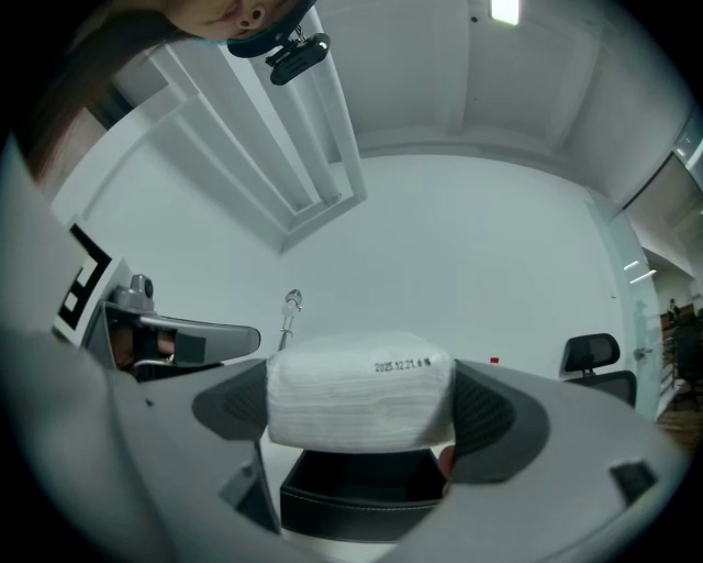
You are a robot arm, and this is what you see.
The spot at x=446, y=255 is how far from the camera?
Maybe 31 in.

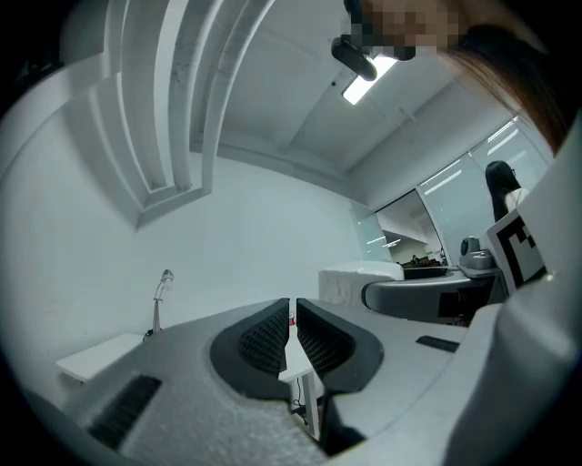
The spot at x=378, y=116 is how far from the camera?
Maybe 73 in.

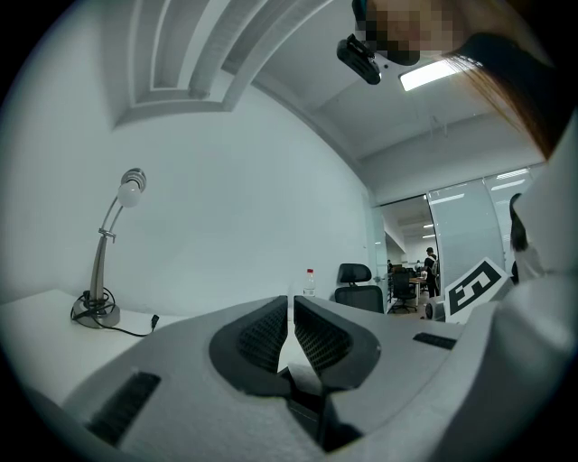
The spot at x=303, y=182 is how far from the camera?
Maybe 41 in.

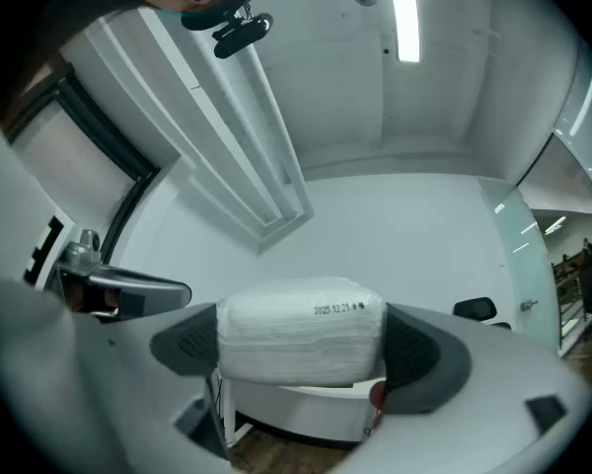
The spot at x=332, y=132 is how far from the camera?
Maybe 77 in.

